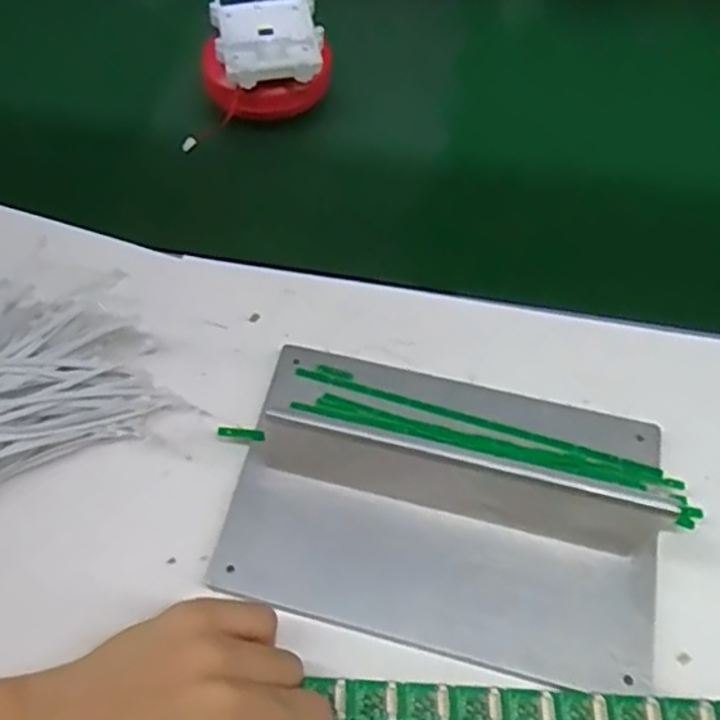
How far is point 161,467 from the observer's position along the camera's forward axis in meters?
0.361

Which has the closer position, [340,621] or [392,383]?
[340,621]

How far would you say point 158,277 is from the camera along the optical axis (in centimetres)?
42.7

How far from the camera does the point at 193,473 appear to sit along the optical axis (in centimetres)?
36.1

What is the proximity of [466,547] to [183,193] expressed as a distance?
306 millimetres

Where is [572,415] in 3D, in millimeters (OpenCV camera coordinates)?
(108, 30, 394)

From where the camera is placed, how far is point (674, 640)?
0.347 m

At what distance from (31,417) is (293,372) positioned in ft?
0.454

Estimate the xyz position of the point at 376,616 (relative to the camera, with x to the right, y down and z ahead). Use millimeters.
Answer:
(6, 117, 328)

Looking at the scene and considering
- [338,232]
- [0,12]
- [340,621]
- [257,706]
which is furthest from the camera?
[0,12]

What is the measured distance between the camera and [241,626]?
289 mm

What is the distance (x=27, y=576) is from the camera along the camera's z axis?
328 millimetres

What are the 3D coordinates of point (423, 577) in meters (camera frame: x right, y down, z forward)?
(0.028, 0.100, 0.335)

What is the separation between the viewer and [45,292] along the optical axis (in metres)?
0.415

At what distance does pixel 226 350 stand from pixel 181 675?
190 mm

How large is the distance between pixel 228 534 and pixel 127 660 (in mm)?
85

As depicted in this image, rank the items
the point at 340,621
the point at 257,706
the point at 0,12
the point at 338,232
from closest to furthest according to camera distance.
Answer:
the point at 257,706 → the point at 340,621 → the point at 338,232 → the point at 0,12

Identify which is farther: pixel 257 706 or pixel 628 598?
pixel 628 598

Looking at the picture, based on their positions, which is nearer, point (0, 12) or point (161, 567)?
point (161, 567)

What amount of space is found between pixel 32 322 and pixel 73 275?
0.044 meters

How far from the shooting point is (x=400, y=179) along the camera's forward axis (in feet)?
1.782

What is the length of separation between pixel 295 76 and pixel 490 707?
37.6cm

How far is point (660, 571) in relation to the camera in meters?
0.359
